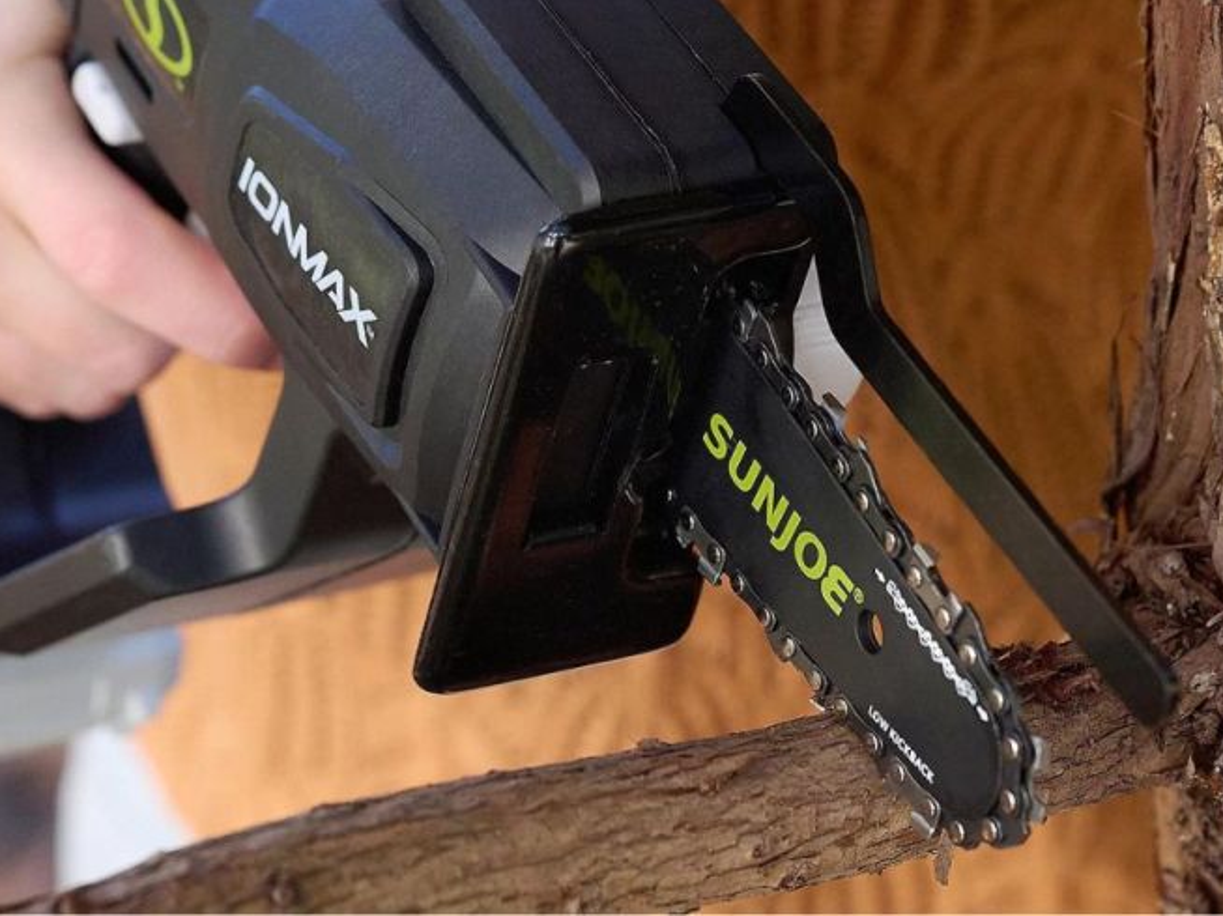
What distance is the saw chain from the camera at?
50.6 cm
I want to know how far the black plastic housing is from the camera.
53.7 cm
